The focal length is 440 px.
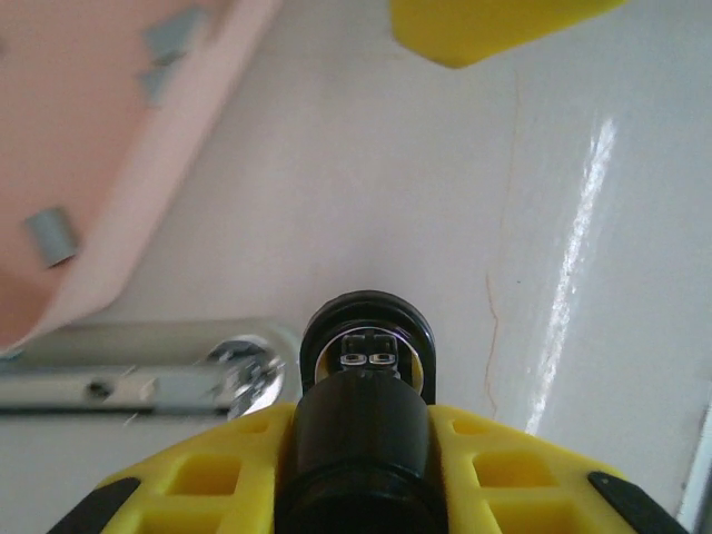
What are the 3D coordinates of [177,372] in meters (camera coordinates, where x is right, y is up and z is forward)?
(-0.056, -0.033, 0.135)

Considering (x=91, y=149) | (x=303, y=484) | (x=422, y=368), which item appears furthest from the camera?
(x=91, y=149)

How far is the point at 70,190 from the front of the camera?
162 millimetres

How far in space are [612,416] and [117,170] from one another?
20.0cm

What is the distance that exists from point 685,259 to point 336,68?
0.140 m

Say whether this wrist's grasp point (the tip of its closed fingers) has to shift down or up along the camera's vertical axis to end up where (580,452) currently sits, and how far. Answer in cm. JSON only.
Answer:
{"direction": "down", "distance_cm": 3.1}

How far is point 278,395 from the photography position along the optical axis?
155mm

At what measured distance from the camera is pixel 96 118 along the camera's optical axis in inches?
6.32

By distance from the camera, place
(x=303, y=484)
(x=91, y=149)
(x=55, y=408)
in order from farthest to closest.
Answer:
(x=91, y=149) > (x=55, y=408) > (x=303, y=484)

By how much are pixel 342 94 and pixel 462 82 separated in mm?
43

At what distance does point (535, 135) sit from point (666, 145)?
0.045 meters

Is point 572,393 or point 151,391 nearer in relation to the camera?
point 151,391

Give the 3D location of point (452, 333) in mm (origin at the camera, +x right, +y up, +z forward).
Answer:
(34, -24, 156)

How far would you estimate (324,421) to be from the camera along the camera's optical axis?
72mm

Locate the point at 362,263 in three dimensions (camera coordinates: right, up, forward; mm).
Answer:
(2, 1, 158)

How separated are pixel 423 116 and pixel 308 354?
0.093 meters

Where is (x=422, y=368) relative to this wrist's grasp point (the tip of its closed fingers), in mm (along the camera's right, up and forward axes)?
(16, 7, 24)

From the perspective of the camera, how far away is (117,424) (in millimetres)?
165

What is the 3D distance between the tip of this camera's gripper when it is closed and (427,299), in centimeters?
7.1

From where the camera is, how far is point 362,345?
112mm

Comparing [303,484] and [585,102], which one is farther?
[585,102]

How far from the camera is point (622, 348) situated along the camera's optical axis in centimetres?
15.3

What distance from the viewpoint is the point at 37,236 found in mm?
159

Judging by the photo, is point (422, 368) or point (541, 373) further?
point (541, 373)

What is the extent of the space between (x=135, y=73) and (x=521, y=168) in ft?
0.472

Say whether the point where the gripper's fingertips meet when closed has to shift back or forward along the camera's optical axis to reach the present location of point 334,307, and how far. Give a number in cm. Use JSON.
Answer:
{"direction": "forward", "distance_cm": 2.4}

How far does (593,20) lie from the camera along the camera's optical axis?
0.494ft
